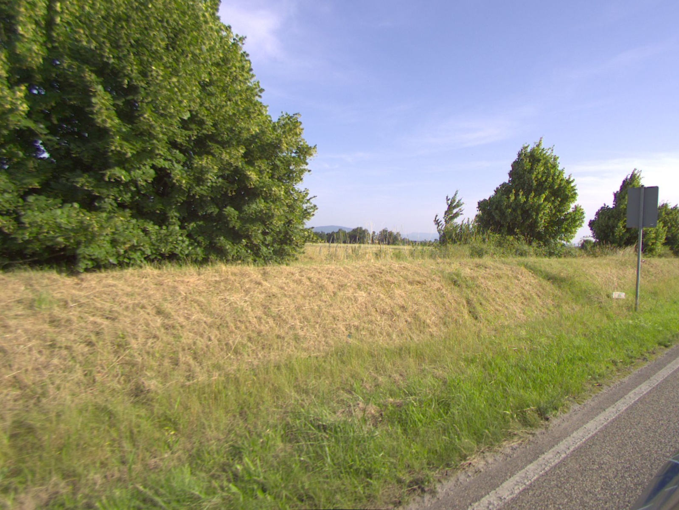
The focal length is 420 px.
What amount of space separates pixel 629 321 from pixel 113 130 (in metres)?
9.20

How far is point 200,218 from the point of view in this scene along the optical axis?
19.7ft

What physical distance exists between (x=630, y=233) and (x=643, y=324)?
75.9 ft

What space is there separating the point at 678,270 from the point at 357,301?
17.3 metres

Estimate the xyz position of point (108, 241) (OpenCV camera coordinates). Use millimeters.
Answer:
(-2614, -146, 4794)

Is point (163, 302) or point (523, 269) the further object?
point (523, 269)

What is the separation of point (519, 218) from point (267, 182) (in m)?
13.0

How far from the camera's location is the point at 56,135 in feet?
18.9

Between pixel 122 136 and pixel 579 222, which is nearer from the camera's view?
pixel 122 136

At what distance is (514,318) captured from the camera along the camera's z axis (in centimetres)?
725

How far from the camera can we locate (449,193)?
49833 millimetres

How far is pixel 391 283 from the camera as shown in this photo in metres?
6.59

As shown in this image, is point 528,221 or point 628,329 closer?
point 628,329

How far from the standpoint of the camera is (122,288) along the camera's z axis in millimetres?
4204

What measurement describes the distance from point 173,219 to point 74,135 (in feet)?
5.41

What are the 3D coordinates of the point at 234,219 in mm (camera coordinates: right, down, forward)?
(-1400, -461, 5634)

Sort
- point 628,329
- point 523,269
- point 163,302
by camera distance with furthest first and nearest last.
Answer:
point 523,269 > point 628,329 > point 163,302

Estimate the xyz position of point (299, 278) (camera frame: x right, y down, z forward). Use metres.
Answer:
(-0.56, 0.32, 5.85)

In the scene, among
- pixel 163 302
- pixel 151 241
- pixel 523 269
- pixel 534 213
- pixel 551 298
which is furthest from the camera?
pixel 534 213

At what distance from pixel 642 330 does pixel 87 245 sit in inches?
329

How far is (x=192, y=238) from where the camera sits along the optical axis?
579cm

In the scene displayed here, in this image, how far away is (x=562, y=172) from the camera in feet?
52.5

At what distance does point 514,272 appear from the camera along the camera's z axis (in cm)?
910
